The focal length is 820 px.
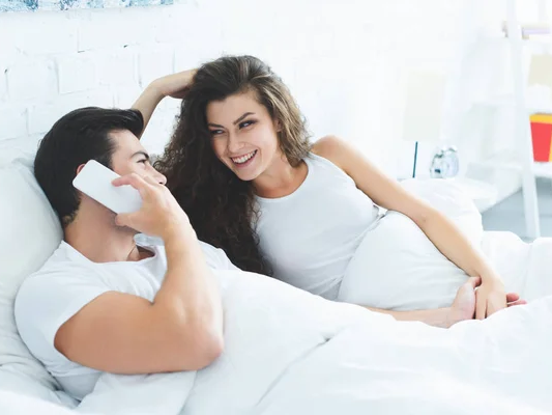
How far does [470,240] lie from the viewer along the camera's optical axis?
6.72 feet

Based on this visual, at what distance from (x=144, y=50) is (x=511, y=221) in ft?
8.30

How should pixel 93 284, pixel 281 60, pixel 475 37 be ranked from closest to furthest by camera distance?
pixel 93 284, pixel 281 60, pixel 475 37

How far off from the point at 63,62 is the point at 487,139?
9.76 ft

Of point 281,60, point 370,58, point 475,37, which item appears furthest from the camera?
point 475,37

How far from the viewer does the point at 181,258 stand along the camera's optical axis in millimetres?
1441

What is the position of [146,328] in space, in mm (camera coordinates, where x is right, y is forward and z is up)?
(-210, 1331, -196)

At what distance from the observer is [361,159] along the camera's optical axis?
2192 mm

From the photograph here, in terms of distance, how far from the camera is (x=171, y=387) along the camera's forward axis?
53.0 inches

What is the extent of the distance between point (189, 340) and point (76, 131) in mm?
504

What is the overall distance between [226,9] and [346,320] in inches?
46.3

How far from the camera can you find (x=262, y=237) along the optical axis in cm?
203

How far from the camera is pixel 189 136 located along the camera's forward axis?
197 cm

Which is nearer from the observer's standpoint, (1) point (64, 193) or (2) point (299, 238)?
(1) point (64, 193)

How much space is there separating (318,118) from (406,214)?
0.83 meters

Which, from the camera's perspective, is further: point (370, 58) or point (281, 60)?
point (370, 58)

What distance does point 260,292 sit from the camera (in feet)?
5.01

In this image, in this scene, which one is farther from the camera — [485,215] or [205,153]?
[485,215]

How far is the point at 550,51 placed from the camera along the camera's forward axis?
4.67 meters

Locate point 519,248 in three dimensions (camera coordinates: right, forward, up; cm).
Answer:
(64, 215, -11)

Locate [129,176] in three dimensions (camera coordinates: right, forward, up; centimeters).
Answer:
(-27, 151, 6)

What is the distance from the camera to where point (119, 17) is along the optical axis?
1978 mm

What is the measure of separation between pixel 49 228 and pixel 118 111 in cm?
28
